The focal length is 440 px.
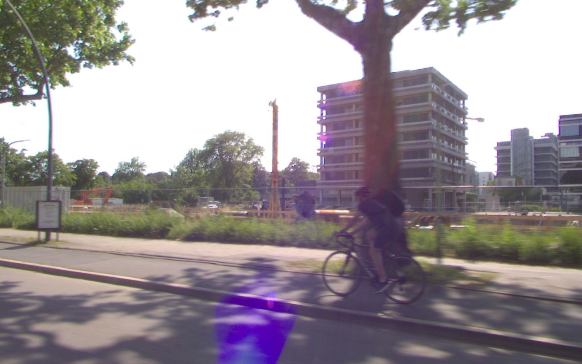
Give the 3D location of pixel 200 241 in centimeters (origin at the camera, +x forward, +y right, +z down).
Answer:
(1532, -315, 198)

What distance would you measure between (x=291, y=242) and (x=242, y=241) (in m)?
1.83

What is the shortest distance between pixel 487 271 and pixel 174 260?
702 cm

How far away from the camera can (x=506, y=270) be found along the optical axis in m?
9.14

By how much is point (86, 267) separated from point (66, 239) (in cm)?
679

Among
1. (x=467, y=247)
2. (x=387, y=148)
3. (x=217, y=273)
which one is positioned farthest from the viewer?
(x=467, y=247)

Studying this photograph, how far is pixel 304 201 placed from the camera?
79.8ft

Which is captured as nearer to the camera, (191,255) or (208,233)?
(191,255)

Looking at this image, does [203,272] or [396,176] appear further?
[203,272]

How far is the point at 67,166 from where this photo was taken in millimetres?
79137

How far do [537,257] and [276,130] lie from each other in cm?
5787

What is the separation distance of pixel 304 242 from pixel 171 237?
5.74 metres

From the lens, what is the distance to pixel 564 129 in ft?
261

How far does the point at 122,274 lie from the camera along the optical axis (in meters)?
9.07

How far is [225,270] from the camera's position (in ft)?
31.0

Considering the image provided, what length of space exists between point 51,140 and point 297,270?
10.6 metres

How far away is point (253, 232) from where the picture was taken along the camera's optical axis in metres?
14.5

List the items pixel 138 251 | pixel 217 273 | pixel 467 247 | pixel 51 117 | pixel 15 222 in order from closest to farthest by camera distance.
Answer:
pixel 217 273, pixel 467 247, pixel 138 251, pixel 51 117, pixel 15 222

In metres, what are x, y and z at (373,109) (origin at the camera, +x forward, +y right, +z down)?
(8.61, 1.60, -1.35)

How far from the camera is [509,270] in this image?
29.9ft

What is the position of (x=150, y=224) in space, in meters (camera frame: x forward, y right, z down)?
(16.70, -5.32, 1.52)

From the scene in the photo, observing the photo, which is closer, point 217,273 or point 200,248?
point 217,273

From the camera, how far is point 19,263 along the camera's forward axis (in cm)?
1067
